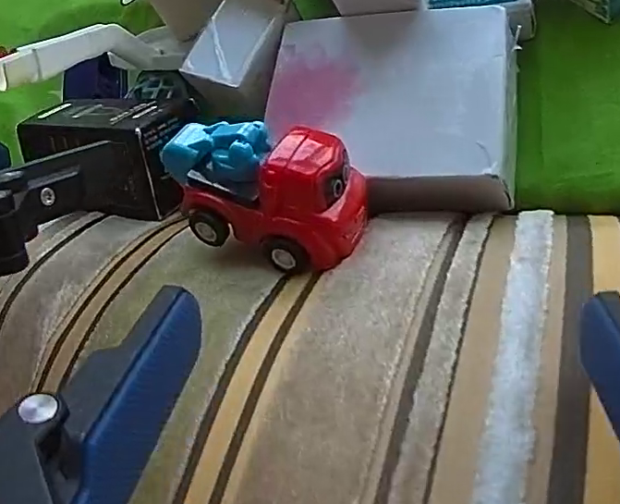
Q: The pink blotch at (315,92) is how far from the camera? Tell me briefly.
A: From the lens, the pink blotch at (315,92) is about 19.9 cm away.
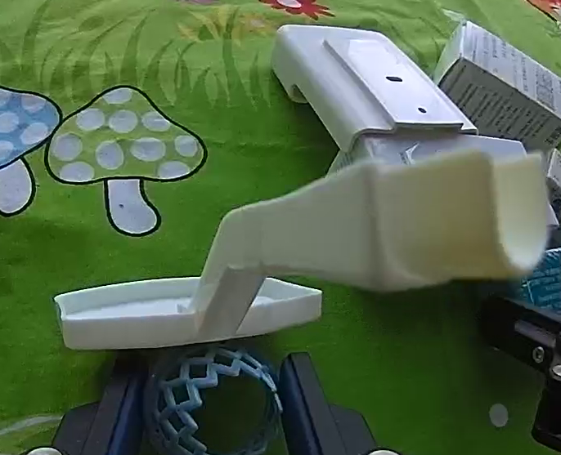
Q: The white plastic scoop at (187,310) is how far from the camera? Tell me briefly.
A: From the lens, the white plastic scoop at (187,310) is about 11.1 cm away.
